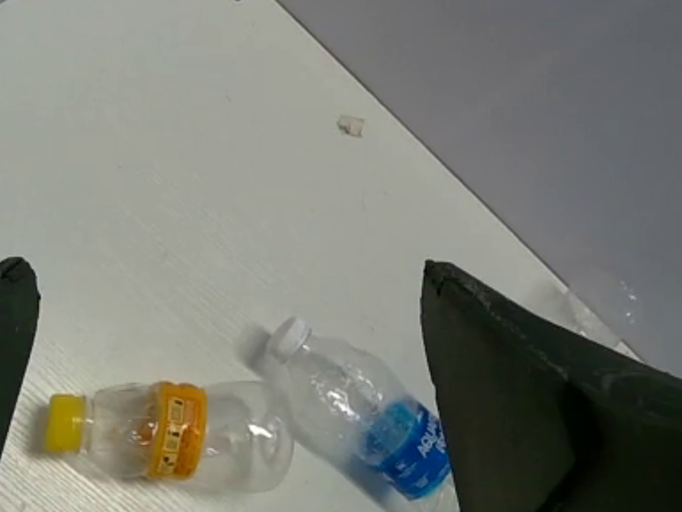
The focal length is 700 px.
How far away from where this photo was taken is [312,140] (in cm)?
60.3

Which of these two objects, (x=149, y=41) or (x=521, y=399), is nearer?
(x=521, y=399)

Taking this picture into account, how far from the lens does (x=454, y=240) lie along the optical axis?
65.7 cm

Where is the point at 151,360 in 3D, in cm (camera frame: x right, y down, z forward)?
(-12.7, 7.0, 46.0)

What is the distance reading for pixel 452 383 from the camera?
132 millimetres

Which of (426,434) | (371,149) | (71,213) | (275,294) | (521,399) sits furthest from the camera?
(371,149)

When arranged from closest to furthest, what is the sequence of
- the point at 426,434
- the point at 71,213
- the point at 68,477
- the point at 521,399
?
the point at 521,399 → the point at 68,477 → the point at 71,213 → the point at 426,434

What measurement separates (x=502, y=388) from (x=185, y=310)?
40.2 centimetres

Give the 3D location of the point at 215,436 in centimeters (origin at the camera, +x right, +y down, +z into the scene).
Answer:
(-7.8, 11.1, 43.2)

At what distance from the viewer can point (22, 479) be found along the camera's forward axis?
1.291 ft

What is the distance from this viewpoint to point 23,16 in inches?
19.14

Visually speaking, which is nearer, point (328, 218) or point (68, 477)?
point (68, 477)

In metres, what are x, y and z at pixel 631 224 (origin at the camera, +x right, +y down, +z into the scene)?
(0.251, -0.029, 0.640)

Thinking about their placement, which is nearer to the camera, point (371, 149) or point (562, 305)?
point (371, 149)

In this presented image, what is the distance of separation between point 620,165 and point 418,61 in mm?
189

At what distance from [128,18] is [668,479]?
21.86 inches

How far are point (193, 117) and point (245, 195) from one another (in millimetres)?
76

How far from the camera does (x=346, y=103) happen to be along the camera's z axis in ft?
2.098

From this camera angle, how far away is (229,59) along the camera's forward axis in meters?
0.582

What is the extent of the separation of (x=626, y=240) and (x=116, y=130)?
17.88 inches

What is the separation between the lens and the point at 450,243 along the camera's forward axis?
653mm

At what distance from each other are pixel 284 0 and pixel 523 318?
0.582m

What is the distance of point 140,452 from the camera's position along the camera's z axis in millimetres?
394
